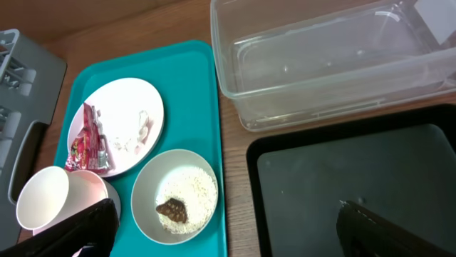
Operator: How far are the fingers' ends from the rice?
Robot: The gap is 244 millimeters.
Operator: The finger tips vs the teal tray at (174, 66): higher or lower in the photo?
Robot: In the photo, the finger tips appear lower than the teal tray at (174, 66).
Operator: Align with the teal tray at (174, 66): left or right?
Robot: left
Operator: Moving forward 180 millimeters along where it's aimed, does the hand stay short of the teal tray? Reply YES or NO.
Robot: YES
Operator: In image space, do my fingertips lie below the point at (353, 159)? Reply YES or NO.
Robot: YES.
